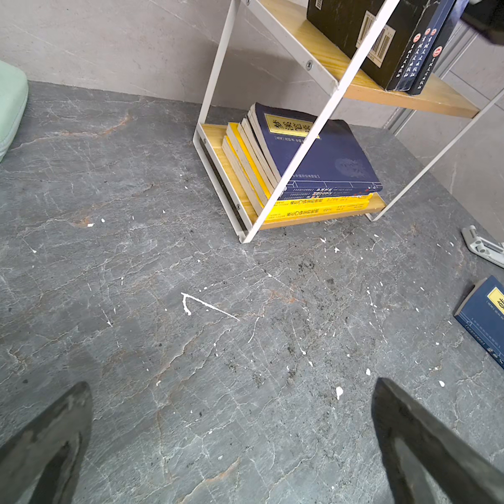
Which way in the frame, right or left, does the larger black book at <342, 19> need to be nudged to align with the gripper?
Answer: left
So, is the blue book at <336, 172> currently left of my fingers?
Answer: No.
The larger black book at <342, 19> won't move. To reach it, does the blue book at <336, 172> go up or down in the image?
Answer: up
